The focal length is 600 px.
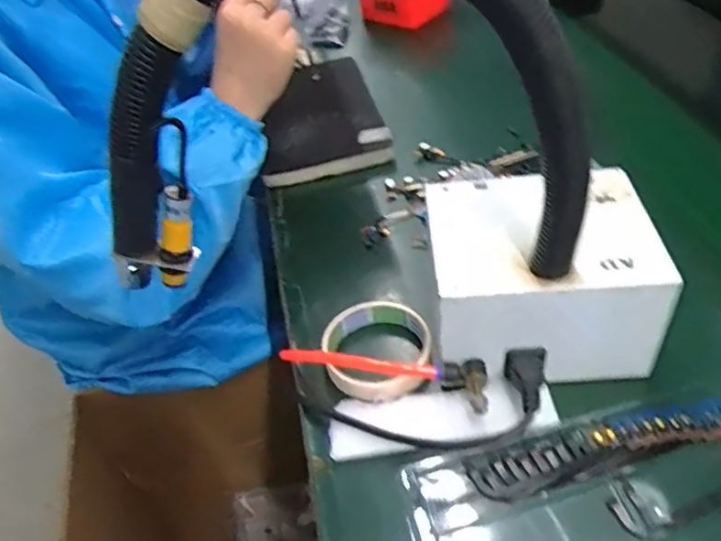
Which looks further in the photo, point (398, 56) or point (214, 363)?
point (398, 56)

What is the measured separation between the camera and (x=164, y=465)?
893mm

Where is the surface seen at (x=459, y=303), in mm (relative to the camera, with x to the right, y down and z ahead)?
(66, 22, 403)

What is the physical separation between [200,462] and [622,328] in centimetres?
69.6

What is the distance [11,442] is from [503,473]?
1335 millimetres

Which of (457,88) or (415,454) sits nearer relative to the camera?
(415,454)

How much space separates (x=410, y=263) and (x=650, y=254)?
0.765 ft

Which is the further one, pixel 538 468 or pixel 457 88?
pixel 457 88

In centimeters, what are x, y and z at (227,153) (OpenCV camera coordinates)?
(-11.3, -9.9, 51.2)

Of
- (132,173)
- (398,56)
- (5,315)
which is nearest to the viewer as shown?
(132,173)

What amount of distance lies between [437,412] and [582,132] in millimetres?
222

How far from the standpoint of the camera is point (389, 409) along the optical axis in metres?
0.451

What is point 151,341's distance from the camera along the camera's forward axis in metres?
0.699

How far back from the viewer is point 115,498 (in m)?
0.884

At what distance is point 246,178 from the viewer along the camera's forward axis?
52.3 cm

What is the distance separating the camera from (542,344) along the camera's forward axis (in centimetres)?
42.9

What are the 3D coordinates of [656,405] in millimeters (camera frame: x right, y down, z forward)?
(212, 97, 432)

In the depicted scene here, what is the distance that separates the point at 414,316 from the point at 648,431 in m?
0.193

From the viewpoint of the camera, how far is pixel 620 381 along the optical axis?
0.447 metres

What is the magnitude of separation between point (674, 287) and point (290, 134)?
48.0cm

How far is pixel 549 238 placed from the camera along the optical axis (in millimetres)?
382

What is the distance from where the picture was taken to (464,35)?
96.7cm

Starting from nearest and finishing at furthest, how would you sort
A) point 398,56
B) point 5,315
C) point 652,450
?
1. point 652,450
2. point 5,315
3. point 398,56
